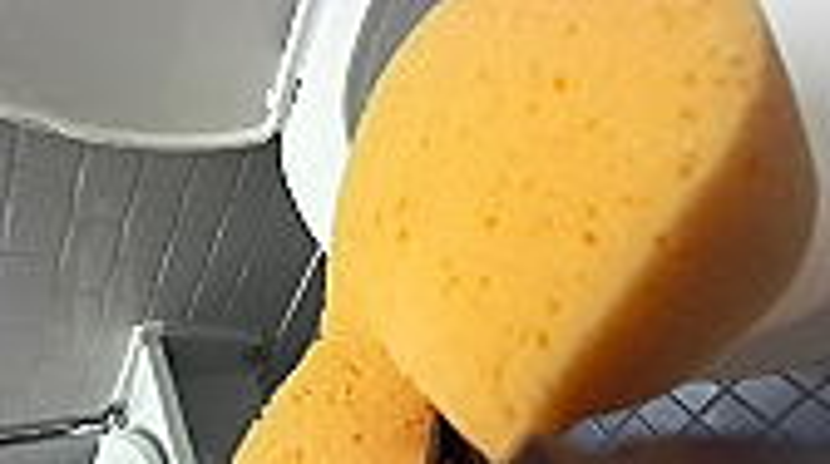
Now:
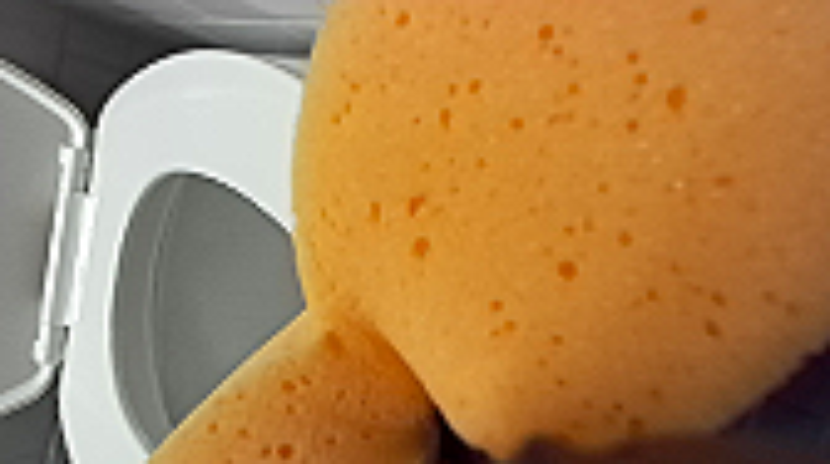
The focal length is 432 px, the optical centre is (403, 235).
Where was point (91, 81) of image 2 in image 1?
out of view
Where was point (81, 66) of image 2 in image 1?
out of view
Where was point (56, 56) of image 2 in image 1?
out of view
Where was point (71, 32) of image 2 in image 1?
out of view
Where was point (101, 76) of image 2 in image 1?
out of view
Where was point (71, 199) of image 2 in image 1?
out of view
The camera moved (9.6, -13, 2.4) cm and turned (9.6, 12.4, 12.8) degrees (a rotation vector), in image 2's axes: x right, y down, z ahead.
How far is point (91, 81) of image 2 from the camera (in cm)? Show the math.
Match in image 1: out of view, so can't triangulate
Depth by eye ≈ 58.3 cm
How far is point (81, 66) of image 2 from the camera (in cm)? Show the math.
Match in image 1: out of view, so can't triangulate
Depth by eye ≈ 57.5 cm
